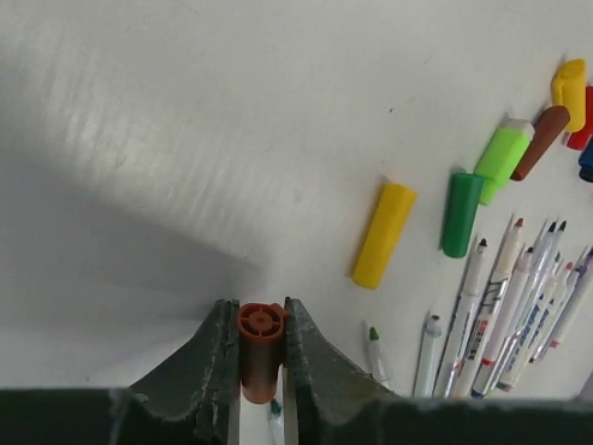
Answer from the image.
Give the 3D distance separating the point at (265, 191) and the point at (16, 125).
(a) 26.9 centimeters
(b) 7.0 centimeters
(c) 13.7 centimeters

(b)

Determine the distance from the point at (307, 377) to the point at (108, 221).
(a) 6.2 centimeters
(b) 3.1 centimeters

(a)

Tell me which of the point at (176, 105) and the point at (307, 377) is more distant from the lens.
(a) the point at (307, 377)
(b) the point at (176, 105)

(b)

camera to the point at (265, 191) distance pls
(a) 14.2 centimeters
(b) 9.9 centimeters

(a)

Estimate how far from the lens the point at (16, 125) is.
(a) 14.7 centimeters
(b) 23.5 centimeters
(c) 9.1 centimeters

(c)

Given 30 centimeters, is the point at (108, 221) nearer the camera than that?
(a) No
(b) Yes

(b)

